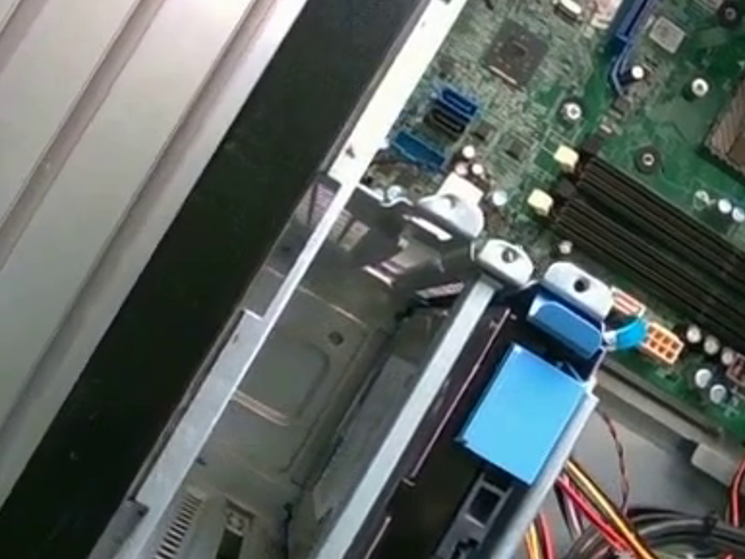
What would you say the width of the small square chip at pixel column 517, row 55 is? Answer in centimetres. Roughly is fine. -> It's about 2 centimetres across.
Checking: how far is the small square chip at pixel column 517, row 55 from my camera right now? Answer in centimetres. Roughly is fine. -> Somewhere near 32 centimetres.
